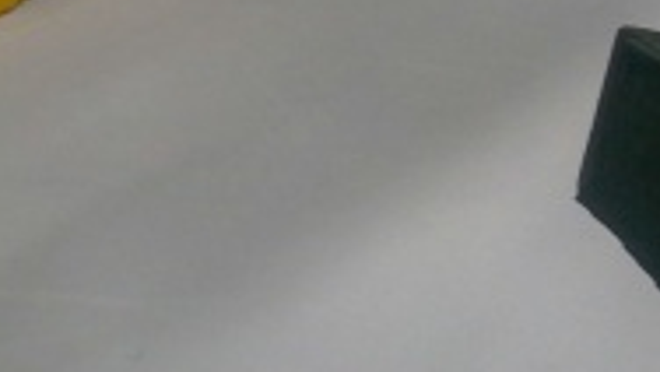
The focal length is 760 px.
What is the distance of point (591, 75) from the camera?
27.5 cm

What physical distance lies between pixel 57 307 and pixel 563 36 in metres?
0.203

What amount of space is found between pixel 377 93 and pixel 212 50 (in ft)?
0.181

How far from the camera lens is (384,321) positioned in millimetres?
187

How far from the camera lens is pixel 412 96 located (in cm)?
25.0

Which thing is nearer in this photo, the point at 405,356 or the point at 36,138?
the point at 405,356

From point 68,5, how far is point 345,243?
0.133 m

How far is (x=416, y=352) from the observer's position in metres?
0.183

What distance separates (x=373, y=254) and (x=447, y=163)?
0.044 meters

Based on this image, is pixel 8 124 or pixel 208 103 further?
pixel 208 103

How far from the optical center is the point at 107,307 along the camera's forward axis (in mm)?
173

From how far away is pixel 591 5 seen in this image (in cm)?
30.8

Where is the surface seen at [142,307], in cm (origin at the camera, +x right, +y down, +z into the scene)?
(-4.3, 2.8, 17.5)

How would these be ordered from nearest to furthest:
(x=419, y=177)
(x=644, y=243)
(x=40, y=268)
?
(x=644, y=243)
(x=40, y=268)
(x=419, y=177)

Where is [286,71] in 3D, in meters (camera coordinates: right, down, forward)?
(-0.014, -0.037, 0.247)

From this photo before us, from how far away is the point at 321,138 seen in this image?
22.8 centimetres

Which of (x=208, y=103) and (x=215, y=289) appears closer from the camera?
(x=215, y=289)

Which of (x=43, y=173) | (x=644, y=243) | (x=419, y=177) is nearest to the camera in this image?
(x=644, y=243)

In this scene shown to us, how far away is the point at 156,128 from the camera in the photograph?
0.715 feet

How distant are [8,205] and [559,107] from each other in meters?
0.172

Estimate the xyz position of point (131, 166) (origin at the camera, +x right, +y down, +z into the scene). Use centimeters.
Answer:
(-5.4, -0.5, 20.5)

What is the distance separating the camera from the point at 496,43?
0.278 metres

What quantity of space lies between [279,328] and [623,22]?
193 mm
